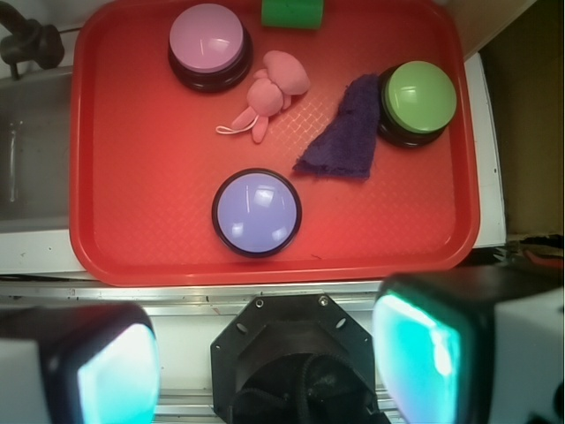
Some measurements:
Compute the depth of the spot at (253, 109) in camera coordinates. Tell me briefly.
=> Roughly 279 mm from the viewpoint.
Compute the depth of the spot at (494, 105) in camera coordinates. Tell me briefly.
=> Roughly 298 mm from the viewpoint.
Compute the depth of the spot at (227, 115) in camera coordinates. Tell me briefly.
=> Roughly 294 mm from the viewpoint.
